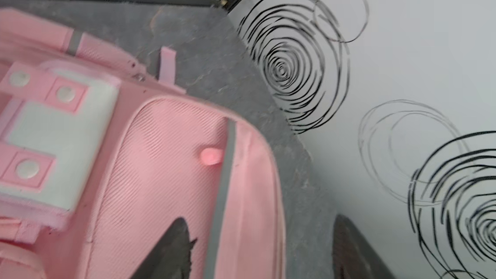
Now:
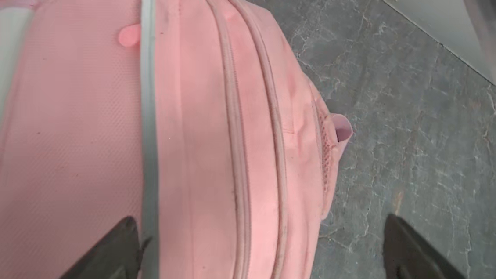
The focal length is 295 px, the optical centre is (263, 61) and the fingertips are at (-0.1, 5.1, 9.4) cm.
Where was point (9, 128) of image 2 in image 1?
[102, 210]
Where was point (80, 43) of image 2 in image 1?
[168, 142]
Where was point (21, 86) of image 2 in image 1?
[117, 170]
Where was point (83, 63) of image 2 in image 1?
[169, 162]
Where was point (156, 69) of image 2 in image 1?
[228, 194]
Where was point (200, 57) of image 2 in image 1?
[259, 196]
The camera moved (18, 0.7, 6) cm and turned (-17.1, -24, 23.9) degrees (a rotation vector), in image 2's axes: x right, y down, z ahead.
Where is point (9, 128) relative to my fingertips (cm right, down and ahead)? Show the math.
Same point in image 1: (102, 210)
Lens distortion: small
Corrected for the turn = (102, 210) rotated by (17.1, 24, -23.9) degrees = (288, 124)
Shift in x = 288 - 9 = 279 px
Pixels from centre = 288 - 263 = 25 px
Depth = (focal length * move right - pixels from centre * move ahead) / shift = (295 * 18 - 25 * 6) / 279 = (5310 - 150) / 279 = 5160 / 279 = 18.5 cm
Right of the camera: about -16.0 cm
Down from the camera: about 4.0 cm
Offset = (right, down, depth) - fingertips = (-16.0, 4.0, 18.5) - (-0.1, 5.1, 9.4) = (-15.9, -1.1, 9.1) cm
Between the fingers? no
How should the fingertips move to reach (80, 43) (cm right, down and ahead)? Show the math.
Same point in image 1: (168, 142)
Lens distortion: small
Corrected for the turn = (168, 142) rotated by (17.1, 24, -23.9) degrees = (314, 57)
Shift in x = 314 - 80 = 234 px
Pixels from centre = 314 - 263 = 51 px
Depth = (focal length * move right - pixels from centre * move ahead) / shift = (295 * 18 - 51 * 6) / 234 = (5310 - 306) / 234 = 5004 / 234 = 21.4 cm
Right of the camera = (x - centre x) * depth / focal length = (80 - 263) * 21.4 / 295 = -13.3 cm
Down from the camera = (y - centre y) * depth / focal length = (43 - 61) * 21.4 / 295 = -1.3 cm
Offset = (right, down, depth) - fingertips = (-13.3, -1.3, 21.4) - (-0.1, 5.1, 9.4) = (-13.2, -6.4, 12.0) cm
Between the fingers? no
